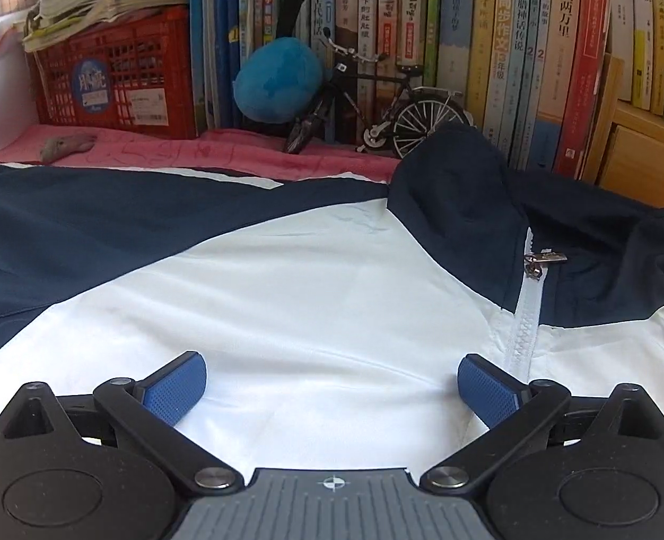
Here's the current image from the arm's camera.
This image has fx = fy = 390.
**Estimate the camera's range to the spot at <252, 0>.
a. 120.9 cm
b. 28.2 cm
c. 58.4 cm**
b. 28.2 cm

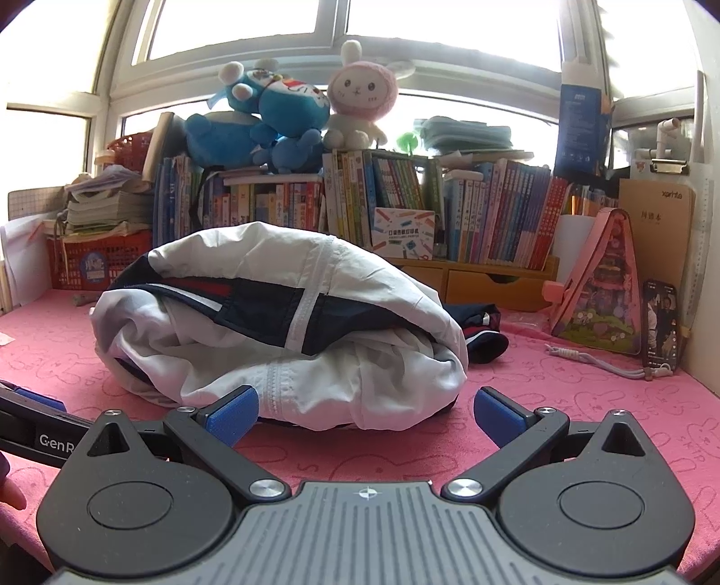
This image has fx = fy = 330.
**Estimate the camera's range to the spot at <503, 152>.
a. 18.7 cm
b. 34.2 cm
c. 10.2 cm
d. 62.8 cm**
d. 62.8 cm

